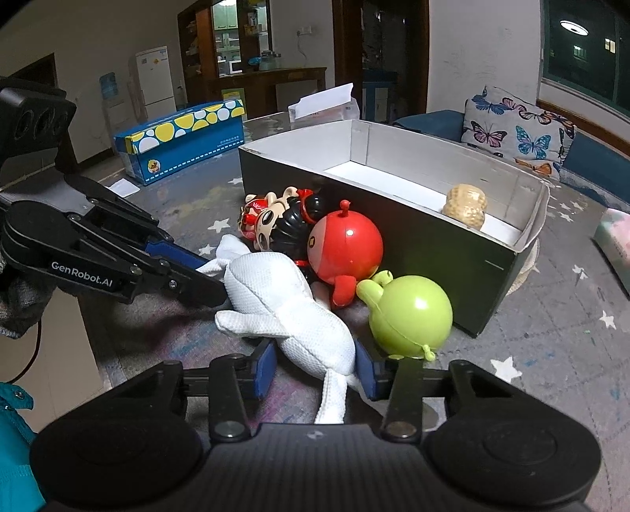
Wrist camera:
Does this frame include the blue spotted carton?
Answer:
Yes
Give a pixel on a green round toy, and its distance along the optical axis in centimetres.
Answer:
(409,314), 14.8 centimeters
Check which of point (279,242) and point (264,23) is farther from the camera. Tell me briefly.
Answer:
Point (264,23), I'd say.
Give the pixel coordinates of the dark cardboard box.
Answer:
(393,221)
Can the camera see the white plush toy right now?
Answer:
Yes
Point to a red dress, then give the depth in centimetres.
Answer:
I don't see the red dress anywhere in the frame.
